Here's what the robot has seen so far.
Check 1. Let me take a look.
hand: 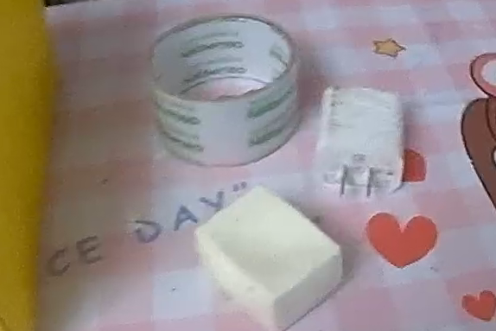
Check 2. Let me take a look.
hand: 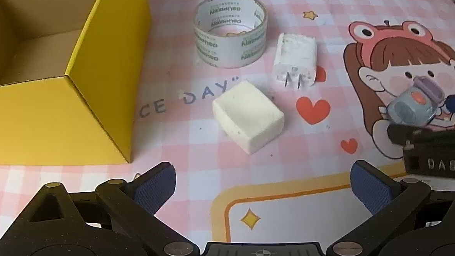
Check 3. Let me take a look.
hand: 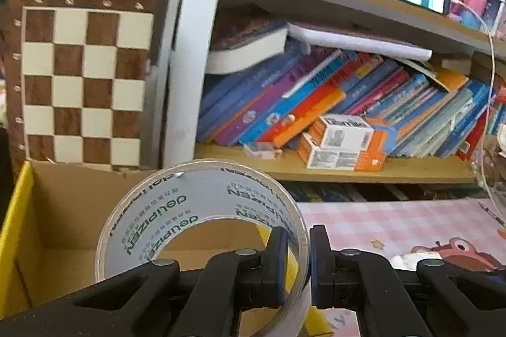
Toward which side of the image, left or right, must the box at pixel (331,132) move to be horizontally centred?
Left.

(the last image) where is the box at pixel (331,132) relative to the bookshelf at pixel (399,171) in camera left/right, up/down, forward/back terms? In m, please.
Left by 0.134 m, then up by 0.069 m, then back by 0.102 m.

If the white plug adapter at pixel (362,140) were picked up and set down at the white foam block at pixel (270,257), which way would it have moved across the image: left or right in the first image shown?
Left.

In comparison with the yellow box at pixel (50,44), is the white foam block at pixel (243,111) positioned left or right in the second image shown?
Right.

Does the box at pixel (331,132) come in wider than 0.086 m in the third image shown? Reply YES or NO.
NO.

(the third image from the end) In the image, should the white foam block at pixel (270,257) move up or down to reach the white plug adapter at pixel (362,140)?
Up.

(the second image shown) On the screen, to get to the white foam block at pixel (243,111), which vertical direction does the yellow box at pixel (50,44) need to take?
Down.

